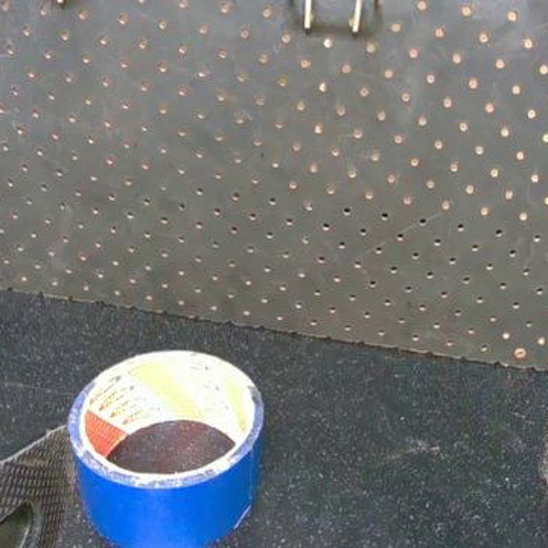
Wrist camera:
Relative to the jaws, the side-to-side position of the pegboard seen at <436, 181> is 8 centimetres to the right.
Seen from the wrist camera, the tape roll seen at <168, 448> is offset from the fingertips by 8 centimetres to the left.
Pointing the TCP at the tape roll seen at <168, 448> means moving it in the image down.
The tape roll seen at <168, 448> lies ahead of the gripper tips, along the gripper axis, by 13 centimetres.
